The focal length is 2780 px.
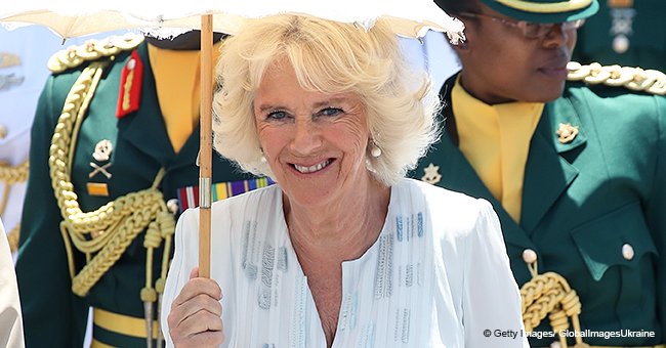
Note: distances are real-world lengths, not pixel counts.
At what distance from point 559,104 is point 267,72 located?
263 centimetres

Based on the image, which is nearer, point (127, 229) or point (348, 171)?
point (348, 171)

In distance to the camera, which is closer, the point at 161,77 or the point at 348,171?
the point at 348,171

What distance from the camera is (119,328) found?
8.43 meters

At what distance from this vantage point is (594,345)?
26.7ft

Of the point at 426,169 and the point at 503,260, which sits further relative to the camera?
the point at 426,169

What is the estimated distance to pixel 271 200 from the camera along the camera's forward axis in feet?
21.3

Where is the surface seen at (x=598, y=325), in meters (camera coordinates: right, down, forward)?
(0.78, 0.44, 8.12)

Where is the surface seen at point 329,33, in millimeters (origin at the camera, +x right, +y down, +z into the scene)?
(-8, -299, 5906)

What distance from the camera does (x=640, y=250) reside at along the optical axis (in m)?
8.06

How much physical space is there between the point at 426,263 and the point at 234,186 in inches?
85.3

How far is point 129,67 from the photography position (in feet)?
28.1

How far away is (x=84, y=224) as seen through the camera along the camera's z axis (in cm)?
841

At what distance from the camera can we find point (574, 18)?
8.03 metres

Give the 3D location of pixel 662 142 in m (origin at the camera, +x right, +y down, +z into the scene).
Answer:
(0.97, -0.09, 8.16)

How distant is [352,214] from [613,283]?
1.94 meters

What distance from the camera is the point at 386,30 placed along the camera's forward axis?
20.0 feet

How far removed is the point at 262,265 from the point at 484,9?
2.12m

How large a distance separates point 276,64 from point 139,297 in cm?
250

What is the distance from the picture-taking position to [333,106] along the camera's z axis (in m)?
5.99

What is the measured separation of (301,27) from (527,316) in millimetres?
2341
